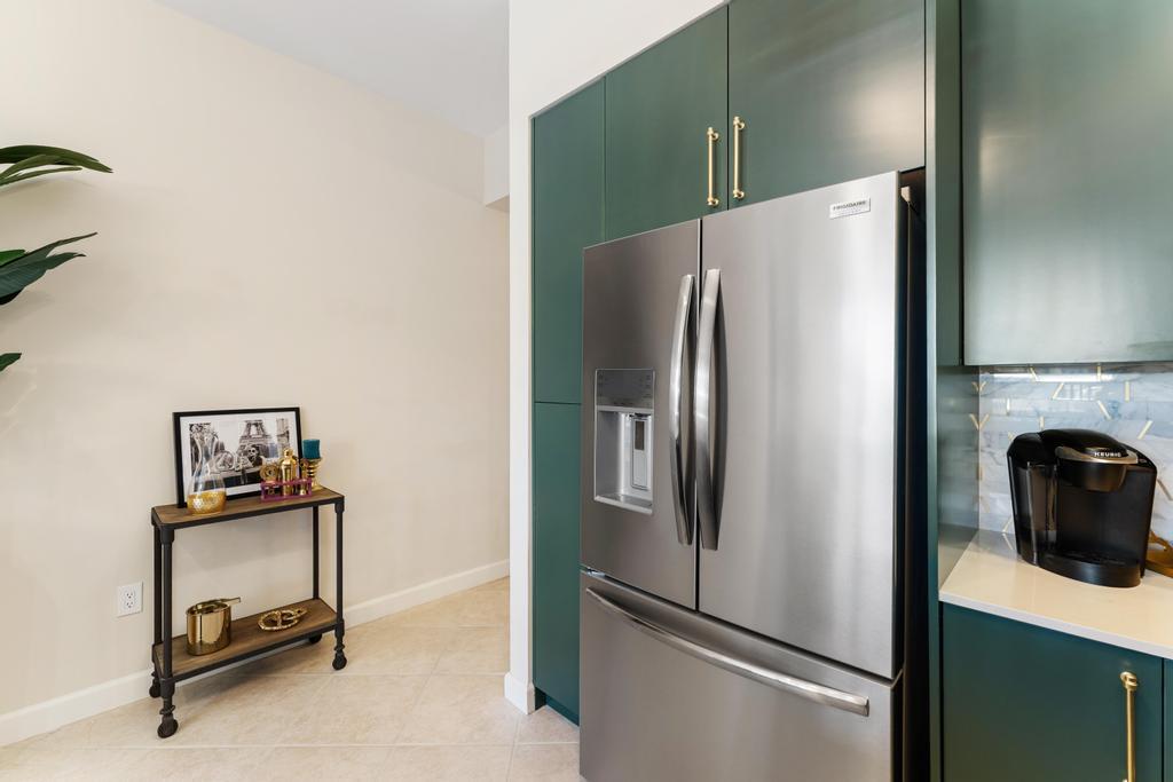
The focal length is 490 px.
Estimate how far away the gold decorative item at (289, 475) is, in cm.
242.4
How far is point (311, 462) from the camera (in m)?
2.49
